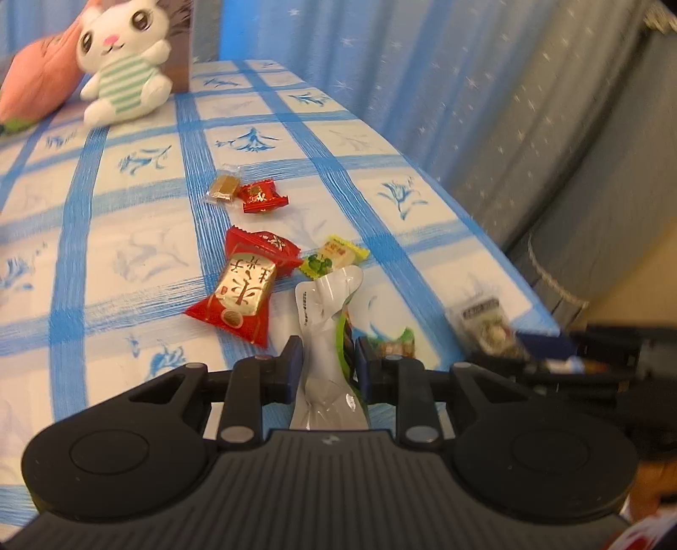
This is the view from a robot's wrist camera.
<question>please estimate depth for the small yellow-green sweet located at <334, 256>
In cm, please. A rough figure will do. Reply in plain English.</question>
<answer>21 centimetres or so.</answer>
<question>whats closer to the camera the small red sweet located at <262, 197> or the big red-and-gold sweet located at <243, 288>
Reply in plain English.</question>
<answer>Going with the big red-and-gold sweet.</answer>
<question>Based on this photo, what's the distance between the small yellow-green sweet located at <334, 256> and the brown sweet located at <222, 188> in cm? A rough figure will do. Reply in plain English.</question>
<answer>approx 11 centimetres</answer>
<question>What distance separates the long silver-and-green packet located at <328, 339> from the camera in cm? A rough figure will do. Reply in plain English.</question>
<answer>The long silver-and-green packet located at <328, 339> sits about 14 centimetres away.</answer>
